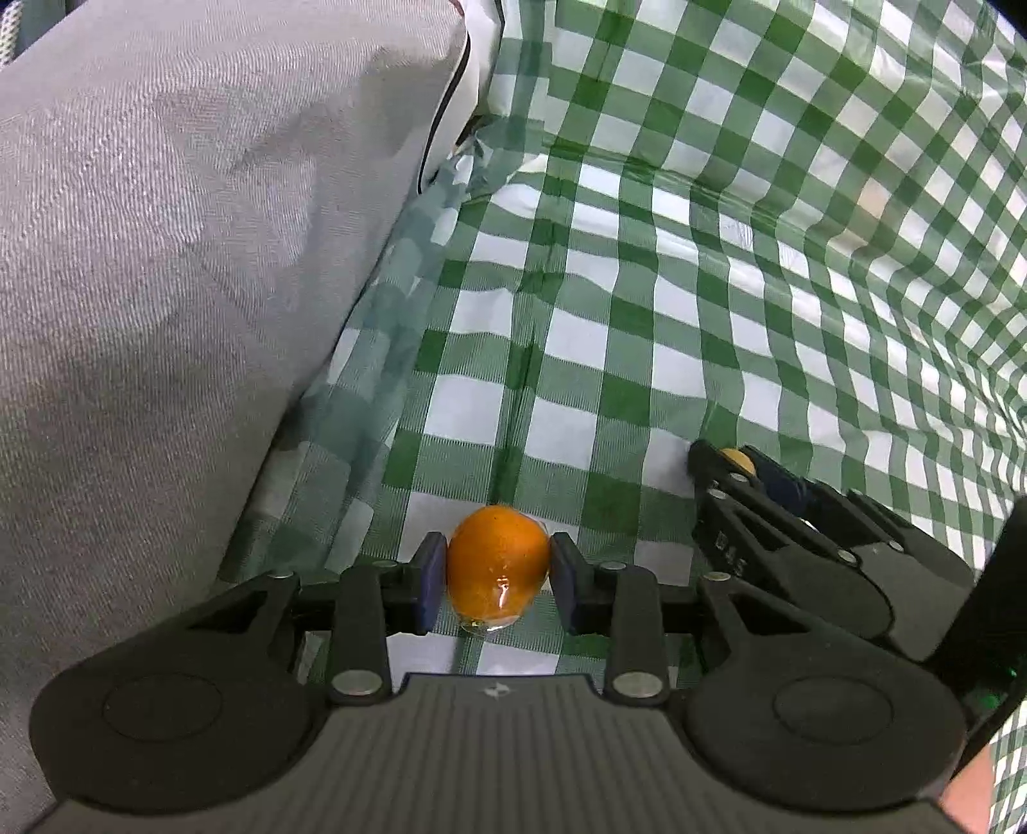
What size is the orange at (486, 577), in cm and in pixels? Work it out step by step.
Real span: about 3.6 cm
Opposite edges: (465, 618), (521, 514)
Span in pixels = sqrt((521 - 465)^2 + (618 - 514)^2) = 118 px
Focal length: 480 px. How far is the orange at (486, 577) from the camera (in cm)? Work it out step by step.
Depth = focal length * real span / span in pixels = 480 * 3.6 / 118 = 14.6 cm
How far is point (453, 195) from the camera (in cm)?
27.0
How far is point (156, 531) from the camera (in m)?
0.096
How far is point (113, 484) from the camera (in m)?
0.082
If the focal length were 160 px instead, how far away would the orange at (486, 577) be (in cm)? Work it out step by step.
Depth = focal length * real span / span in pixels = 160 * 3.6 / 118 = 4.9 cm
